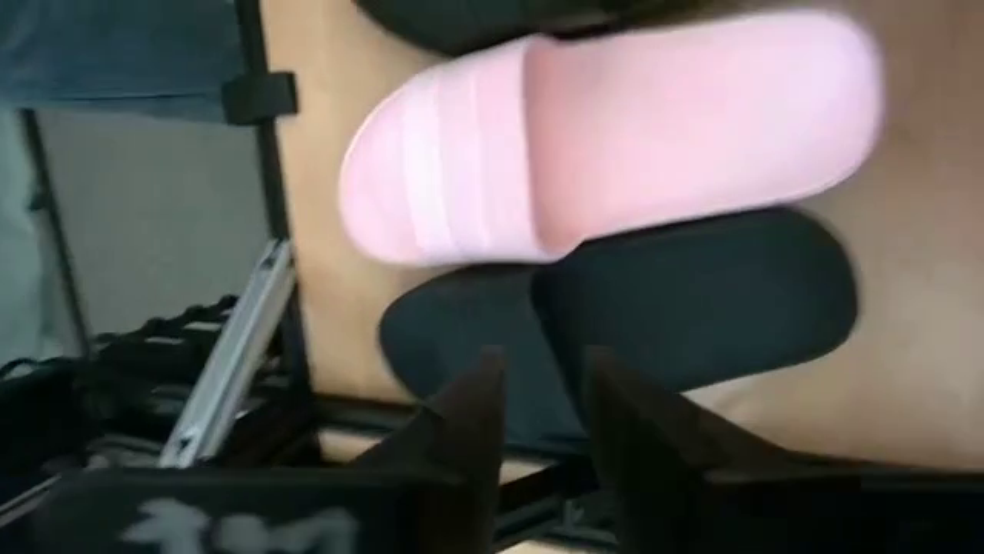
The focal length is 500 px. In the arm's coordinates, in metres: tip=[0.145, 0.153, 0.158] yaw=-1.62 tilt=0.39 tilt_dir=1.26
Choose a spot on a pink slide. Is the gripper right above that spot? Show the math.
Pink slide: at (548, 145)
Going straight down, the gripper lands at: (626, 248)
Offset right in the image ≈ -0.033 m
Offset up in the image ≈ 0.046 m
Image right, in the arm's axes = (cos(yaw), sin(yaw)) = (cos(-1.62), sin(-1.62)) = (-0.049, -0.999)
Image up, in the arm's axes = (-sin(yaw), cos(yaw)) = (0.999, -0.049)
Move = offset right × image right + offset up × image up = -0.033 × (-0.049, -0.999) + 0.046 × (0.999, -0.049) = (0.048, 0.031) m
New position = tip + move = (0.145, 0.153) + (0.048, 0.031) = (0.193, 0.184) m
Distance to move = √(0.048² + 0.031²) = 0.057 m
Lined up (within 0.02 m)? 0.057 ≥ 0.02, so no
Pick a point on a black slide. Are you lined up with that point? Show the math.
Black slide: at (715, 299)
Going straight down, the gripper lands at: (626, 248)
Offset right in the image ≈ 0.042 m
Offset up in the image ≈ -0.021 m
Image right, in the arm's axes = (cos(yaw), sin(yaw)) = (cos(-1.62), sin(-1.62)) = (-0.049, -0.999)
Image up, in the arm's axes = (-sin(yaw), cos(yaw)) = (0.999, -0.049)
Move = offset right × image right + offset up × image up = 0.042 × (-0.049, -0.999) + (-0.021) × (0.999, -0.049) = (-0.023, -0.041) m
New position = tip + move = (0.145, 0.153) + (-0.023, -0.041) = (0.122, 0.112) m
Distance to move = √((-0.023)² + (-0.041)²) = 0.047 m
Lined up (within 0.02 m)? 0.047 ≥ 0.02, so no
